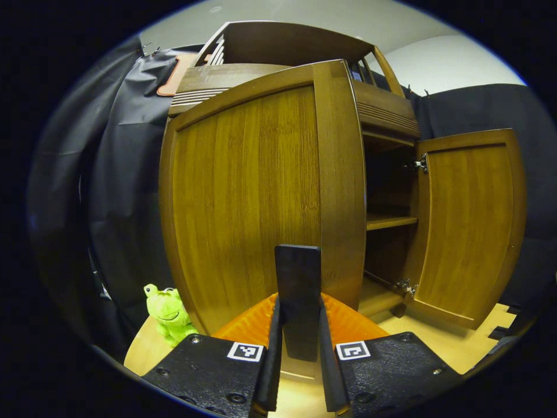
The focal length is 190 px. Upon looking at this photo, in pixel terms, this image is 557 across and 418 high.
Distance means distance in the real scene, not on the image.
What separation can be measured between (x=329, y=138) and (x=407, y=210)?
1.335ft

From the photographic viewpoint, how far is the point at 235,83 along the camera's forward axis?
24.4 cm

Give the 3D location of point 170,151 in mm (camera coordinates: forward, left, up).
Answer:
(202, 143, 84)

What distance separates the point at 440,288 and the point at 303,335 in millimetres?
407

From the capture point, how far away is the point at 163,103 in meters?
0.483

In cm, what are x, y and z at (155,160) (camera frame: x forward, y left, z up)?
(51.6, 42.6, 18.8)

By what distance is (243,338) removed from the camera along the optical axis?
7.2cm

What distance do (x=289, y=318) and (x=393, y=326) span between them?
1.748 feet

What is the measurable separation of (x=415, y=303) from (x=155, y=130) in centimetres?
102.0

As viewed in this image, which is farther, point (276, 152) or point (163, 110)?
point (163, 110)

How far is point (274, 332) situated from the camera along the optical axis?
0.257 ft

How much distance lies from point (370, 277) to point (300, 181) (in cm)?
64.0

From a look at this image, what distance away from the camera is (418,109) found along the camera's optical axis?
75.0cm

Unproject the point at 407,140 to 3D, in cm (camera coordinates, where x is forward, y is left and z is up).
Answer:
(32.9, -29.6, 18.6)

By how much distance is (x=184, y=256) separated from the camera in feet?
0.673

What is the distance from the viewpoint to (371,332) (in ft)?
0.209

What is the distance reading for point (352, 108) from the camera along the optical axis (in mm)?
118

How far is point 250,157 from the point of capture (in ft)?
0.495

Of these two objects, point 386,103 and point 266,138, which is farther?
point 386,103

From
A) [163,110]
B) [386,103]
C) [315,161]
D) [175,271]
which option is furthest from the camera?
[163,110]

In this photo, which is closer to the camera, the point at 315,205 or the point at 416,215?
the point at 315,205

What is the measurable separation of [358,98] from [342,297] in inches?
15.37

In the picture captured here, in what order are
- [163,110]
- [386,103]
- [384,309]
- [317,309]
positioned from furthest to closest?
[163,110] → [384,309] → [386,103] → [317,309]
